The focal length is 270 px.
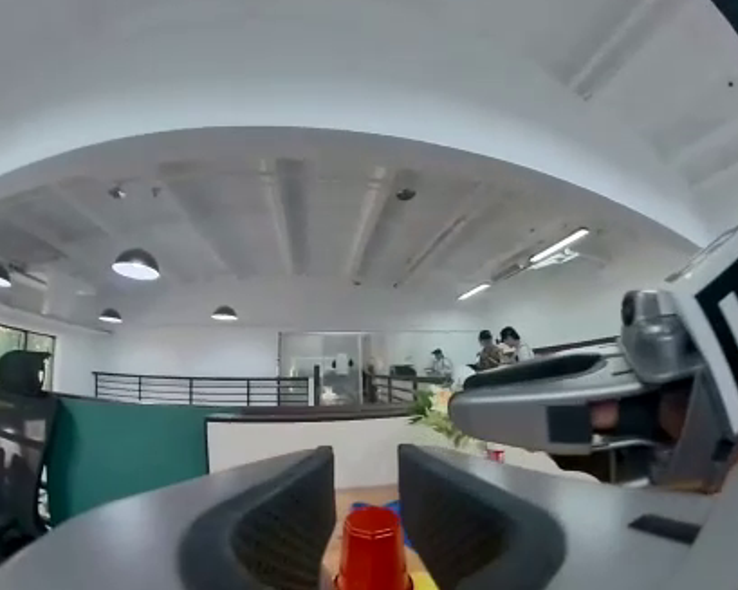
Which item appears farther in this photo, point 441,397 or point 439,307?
point 439,307

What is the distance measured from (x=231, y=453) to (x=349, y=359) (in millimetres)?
5378

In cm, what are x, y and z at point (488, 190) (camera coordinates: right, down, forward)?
(151.6, -135.4, 325.4)

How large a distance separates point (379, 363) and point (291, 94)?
17.551 ft

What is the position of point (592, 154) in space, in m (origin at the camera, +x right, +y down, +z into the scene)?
(1.672, -1.088, 1.617)

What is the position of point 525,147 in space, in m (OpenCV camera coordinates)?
(0.920, -0.885, 1.396)

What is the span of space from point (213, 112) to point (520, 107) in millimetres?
1876

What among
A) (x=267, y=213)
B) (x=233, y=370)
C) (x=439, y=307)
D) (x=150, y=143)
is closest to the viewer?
(x=150, y=143)

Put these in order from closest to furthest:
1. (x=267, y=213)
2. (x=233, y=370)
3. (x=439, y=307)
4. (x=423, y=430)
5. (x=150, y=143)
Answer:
(x=423, y=430)
(x=150, y=143)
(x=267, y=213)
(x=233, y=370)
(x=439, y=307)

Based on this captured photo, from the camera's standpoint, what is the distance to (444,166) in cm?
135.3

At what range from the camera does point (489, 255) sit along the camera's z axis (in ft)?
16.02

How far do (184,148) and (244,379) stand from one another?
5.24 m

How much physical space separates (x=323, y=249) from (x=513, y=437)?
479.7cm

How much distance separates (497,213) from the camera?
3.70m

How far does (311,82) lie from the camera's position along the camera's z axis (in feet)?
4.00

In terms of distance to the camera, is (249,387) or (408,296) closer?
(249,387)

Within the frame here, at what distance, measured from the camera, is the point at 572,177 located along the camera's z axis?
4.648 ft

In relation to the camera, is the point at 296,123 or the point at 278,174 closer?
the point at 296,123

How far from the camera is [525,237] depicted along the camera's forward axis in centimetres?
428.1

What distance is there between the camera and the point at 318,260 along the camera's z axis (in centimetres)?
512.1

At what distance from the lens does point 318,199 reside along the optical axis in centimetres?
348.3

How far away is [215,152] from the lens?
1.14 meters

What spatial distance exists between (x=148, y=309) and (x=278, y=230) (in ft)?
12.67
